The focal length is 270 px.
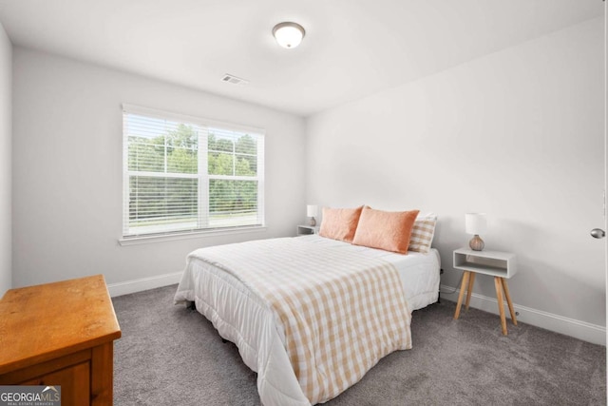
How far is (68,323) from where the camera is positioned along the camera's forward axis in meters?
1.02

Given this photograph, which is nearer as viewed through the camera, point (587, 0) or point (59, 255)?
point (587, 0)

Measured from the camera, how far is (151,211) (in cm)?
334

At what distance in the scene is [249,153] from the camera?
166 inches

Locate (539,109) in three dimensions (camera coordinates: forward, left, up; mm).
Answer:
(2432, -2103, 833)

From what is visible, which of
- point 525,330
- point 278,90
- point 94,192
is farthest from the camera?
point 278,90

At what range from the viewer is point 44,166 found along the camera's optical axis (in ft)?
8.82

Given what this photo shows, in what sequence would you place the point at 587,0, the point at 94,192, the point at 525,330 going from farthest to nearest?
the point at 94,192 > the point at 525,330 > the point at 587,0

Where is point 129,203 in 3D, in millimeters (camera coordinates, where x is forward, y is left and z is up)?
(3188, 2044, 0)

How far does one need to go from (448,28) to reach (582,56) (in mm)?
1104

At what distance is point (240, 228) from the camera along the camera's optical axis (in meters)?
4.09

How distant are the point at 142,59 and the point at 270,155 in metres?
2.09

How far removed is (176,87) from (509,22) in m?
3.53

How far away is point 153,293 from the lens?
10.4ft

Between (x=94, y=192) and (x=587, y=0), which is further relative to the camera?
(x=94, y=192)

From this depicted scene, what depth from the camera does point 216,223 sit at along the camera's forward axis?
3.89 meters

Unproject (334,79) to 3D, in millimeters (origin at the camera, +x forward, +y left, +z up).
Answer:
(3264, -371, 1483)

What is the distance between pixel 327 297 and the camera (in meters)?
1.74

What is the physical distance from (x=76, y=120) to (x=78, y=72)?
496mm

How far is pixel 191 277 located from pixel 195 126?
2.04 metres

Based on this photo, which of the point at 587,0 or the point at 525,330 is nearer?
the point at 587,0

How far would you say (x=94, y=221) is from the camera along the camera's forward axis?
2.95 metres

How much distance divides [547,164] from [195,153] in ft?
12.6
